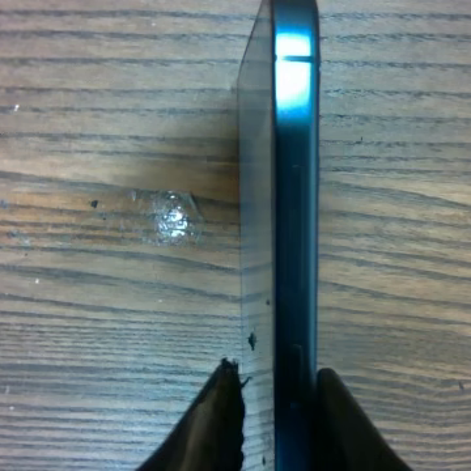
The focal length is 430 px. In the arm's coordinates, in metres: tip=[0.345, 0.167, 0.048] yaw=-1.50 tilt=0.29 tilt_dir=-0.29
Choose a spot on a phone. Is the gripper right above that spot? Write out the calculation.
Phone: pixel (295, 39)
Spot straight below the gripper: (285, 389)
Error right in the image: about -0.002 m
Error up in the image: about 0.066 m
Image right, in the arm's axes = (cos(yaw), sin(yaw)) = (cos(-1.50), sin(-1.50)) = (0.071, -0.997)
Image up, in the arm's axes = (-sin(yaw), cos(yaw)) = (0.997, 0.071)
Move = error right * image right + error up * image up = -0.002 * (0.071, -0.997) + 0.066 * (0.997, 0.071) = (0.066, 0.007) m
Target = tip + move = (0.345, 0.167) + (0.066, 0.007) = (0.411, 0.174) m
Distance to move = sqrt(0.066^2 + 0.007^2) = 0.066 m
Lined up (within 0.02 m)? 0.066 >= 0.02, so no
